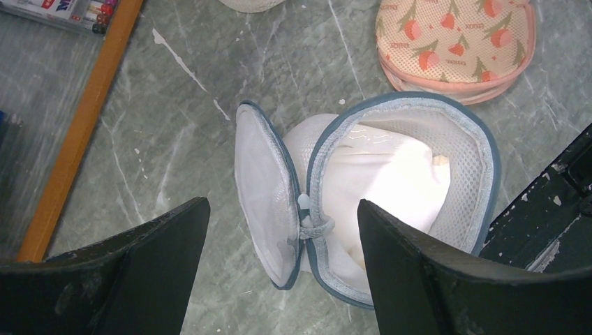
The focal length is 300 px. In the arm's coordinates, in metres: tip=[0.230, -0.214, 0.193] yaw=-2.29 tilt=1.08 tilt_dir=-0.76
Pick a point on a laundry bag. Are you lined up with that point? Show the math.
Laundry bag: pixel (286, 167)
Where the gripper would land, going straight down: (280, 209)
Offset right in the picture ≈ 0.004 m
Offset up in the picture ≈ 0.026 m
Picture right, in the arm's axes = (cos(yaw), sin(yaw)) = (cos(-2.29), sin(-2.29)) = (-0.659, -0.752)
Picture up, in the arm's axes = (-sin(yaw), cos(yaw)) = (0.752, -0.659)
Move = offset right × picture right + offset up × picture up = 0.004 × (-0.659, -0.752) + 0.026 × (0.752, -0.659) = (0.017, -0.020) m
Goal = tip + move = (0.230, -0.214) + (0.017, -0.020) = (0.247, -0.234) m
Length of the move = √(0.017² + (-0.020)²) = 0.026 m
Lined up (within 0.02 m)? 0.026 ≥ 0.02, so no
